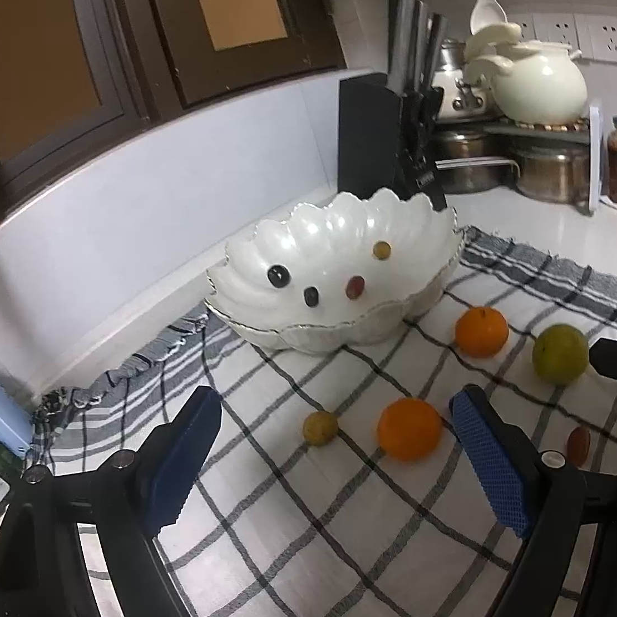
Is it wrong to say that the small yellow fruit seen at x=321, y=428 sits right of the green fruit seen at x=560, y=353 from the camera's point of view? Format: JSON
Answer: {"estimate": "yes"}
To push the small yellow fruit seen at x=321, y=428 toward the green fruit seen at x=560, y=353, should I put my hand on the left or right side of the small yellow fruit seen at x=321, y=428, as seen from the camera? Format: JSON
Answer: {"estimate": "left"}
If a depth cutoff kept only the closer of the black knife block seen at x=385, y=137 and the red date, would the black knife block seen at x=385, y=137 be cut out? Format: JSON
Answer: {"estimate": "yes"}
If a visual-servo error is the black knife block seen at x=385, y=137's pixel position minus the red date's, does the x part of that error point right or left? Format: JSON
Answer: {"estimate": "left"}
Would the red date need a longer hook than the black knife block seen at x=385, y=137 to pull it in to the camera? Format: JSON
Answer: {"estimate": "no"}
